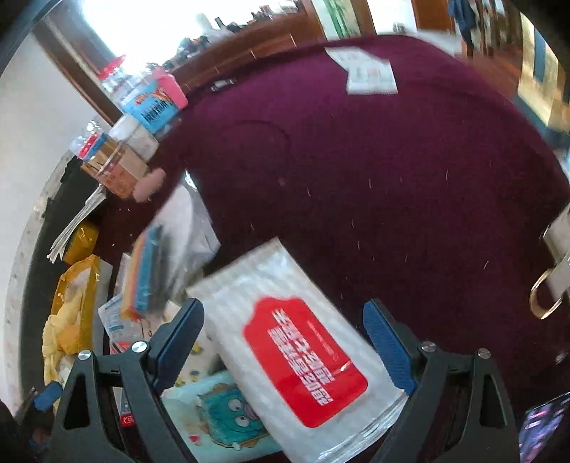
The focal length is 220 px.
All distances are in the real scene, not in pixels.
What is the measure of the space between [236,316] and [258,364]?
32mm

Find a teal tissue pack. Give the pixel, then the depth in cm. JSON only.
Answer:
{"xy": [221, 416], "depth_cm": 8.8}

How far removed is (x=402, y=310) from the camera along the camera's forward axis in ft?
0.355

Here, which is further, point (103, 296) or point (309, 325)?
point (103, 296)

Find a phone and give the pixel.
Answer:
(545, 431)

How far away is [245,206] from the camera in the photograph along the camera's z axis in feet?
0.624

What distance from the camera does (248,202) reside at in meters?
0.191

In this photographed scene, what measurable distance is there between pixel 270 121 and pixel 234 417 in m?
0.292

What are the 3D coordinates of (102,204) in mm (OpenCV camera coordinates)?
(-386, -73, 344)

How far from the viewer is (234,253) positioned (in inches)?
6.69

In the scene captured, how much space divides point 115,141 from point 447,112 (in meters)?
0.471

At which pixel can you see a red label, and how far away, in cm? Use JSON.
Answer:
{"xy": [295, 346], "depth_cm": 10.4}

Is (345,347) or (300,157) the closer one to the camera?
(345,347)

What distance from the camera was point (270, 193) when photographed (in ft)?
0.609

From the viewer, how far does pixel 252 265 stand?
14.4 cm

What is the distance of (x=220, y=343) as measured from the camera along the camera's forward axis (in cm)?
11.0

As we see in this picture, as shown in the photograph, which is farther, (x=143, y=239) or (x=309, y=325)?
(x=143, y=239)

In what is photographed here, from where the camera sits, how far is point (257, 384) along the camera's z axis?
3.67 inches

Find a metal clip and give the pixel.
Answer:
(559,280)

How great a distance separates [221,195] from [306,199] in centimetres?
9.1

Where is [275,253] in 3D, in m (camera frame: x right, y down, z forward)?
(-0.006, 0.010, 0.150)
